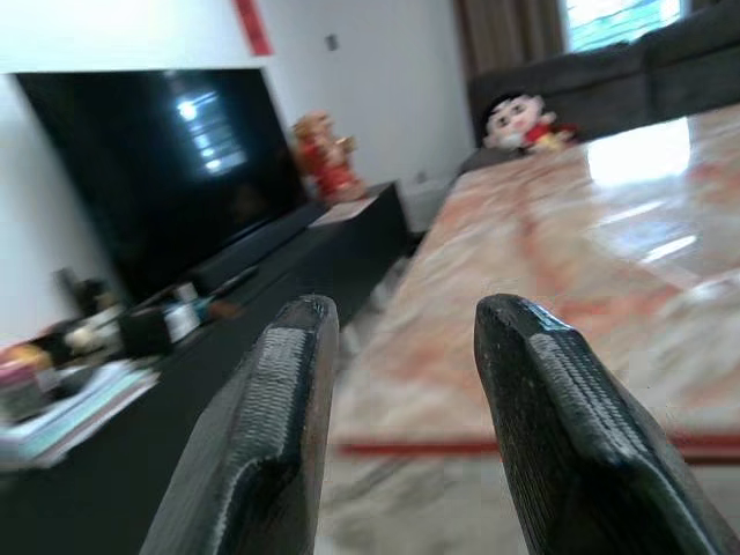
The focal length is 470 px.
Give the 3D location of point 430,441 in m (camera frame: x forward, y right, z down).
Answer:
(0.287, 0.034, 0.101)

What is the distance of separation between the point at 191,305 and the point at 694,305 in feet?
3.359

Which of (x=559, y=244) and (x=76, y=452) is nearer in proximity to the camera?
(x=559, y=244)

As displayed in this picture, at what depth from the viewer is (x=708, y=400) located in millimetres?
245

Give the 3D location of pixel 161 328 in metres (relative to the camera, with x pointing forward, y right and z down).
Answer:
(0.989, -0.453, 0.111)

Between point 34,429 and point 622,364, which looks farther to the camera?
point 34,429

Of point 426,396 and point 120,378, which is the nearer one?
point 426,396

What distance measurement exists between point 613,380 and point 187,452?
58mm

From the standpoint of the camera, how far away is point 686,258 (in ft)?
1.273

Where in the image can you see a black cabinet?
(303,273)

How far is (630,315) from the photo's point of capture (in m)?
0.339

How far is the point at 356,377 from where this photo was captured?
1.255 ft

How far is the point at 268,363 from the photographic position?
0.216 feet

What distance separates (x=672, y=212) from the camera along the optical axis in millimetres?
488

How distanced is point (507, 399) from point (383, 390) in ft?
0.913

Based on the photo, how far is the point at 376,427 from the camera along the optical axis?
1.027 feet

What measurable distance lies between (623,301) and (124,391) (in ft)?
2.738

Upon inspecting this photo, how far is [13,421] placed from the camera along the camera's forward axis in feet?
2.538
